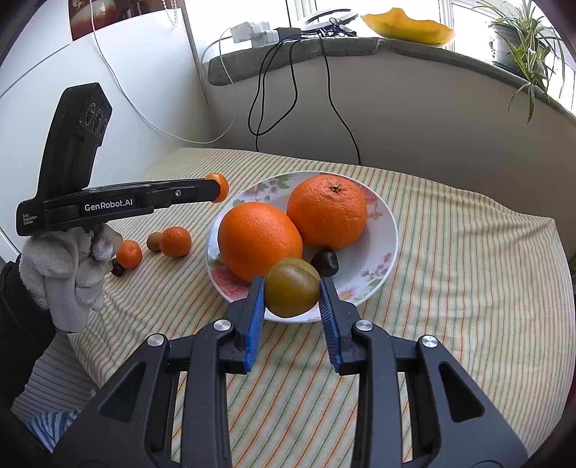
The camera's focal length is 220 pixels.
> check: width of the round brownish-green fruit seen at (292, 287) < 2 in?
Yes
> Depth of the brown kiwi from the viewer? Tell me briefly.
I'd say 9.5 in.
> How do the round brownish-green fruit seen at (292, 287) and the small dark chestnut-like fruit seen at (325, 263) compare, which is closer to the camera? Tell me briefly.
The round brownish-green fruit, it seems.
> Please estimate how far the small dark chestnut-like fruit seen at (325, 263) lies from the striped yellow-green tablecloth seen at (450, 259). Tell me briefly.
They're about 5.3 in apart.
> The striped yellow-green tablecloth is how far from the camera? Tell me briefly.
Looks like 7.0 in.
